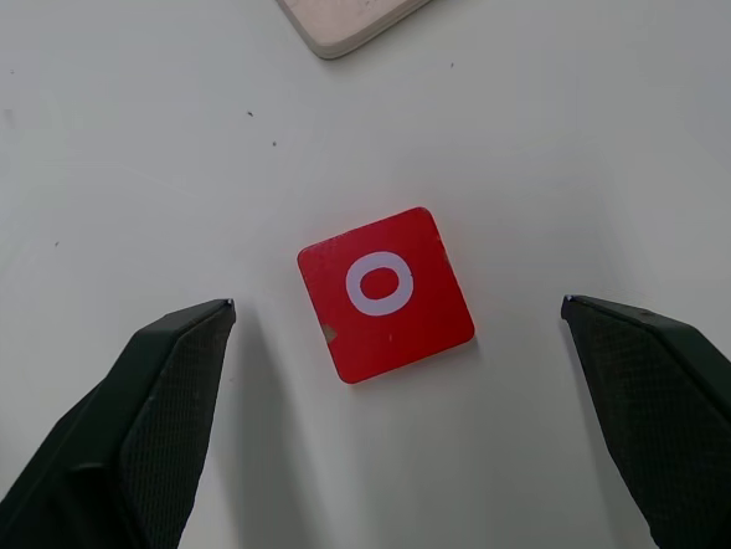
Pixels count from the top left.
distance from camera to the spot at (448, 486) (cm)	11.9
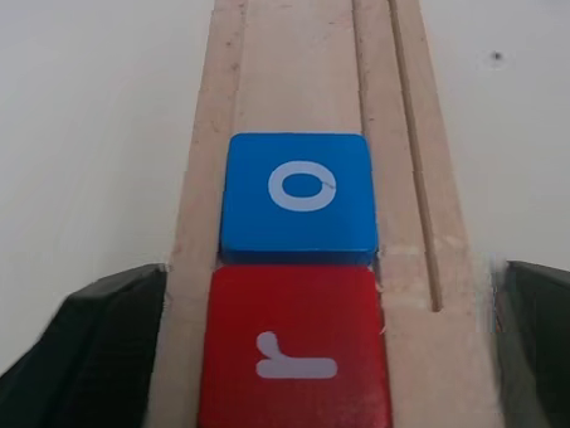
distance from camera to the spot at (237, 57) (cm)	12.8
